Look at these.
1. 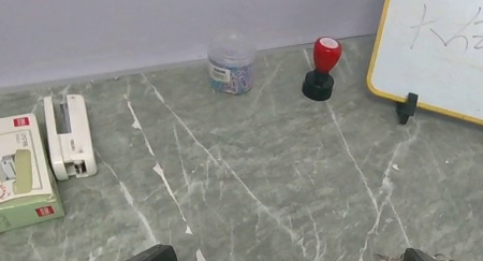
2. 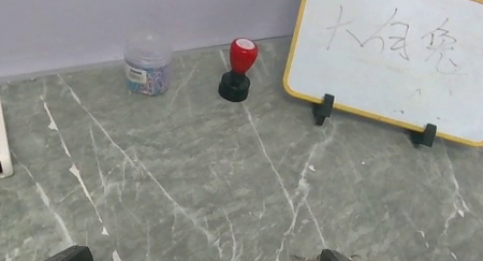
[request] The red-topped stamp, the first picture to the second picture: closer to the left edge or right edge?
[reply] left edge
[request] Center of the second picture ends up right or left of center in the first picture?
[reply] right
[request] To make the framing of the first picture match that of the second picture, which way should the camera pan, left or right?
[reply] right
